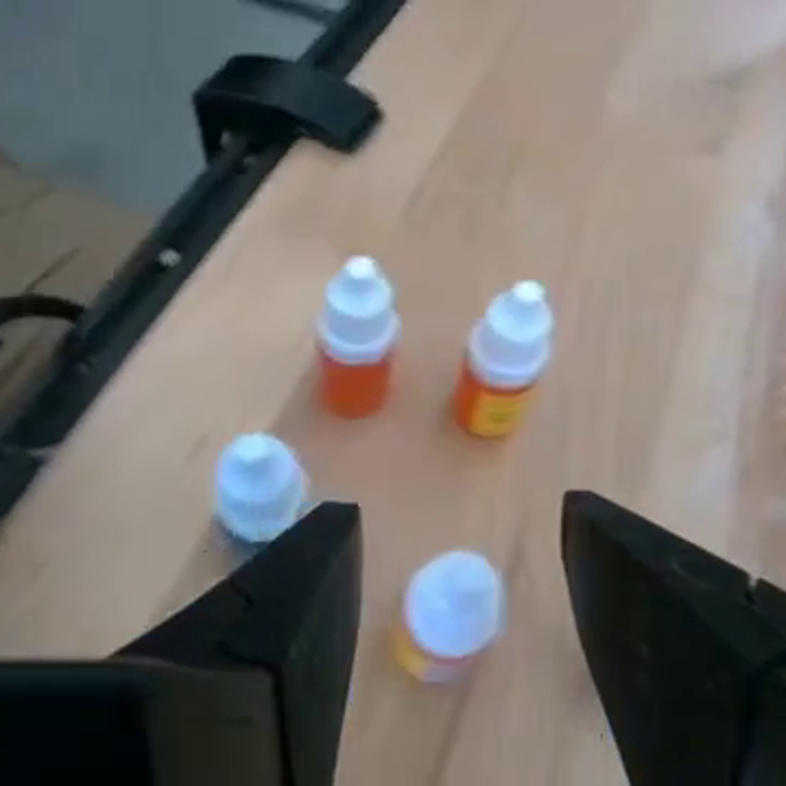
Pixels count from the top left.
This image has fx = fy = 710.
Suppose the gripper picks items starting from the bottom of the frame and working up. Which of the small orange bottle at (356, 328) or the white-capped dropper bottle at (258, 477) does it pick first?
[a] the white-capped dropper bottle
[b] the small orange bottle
a
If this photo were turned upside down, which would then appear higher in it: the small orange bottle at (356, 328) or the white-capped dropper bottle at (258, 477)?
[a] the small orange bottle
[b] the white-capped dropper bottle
b
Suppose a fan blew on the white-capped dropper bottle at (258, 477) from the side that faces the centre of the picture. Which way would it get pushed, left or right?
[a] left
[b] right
a
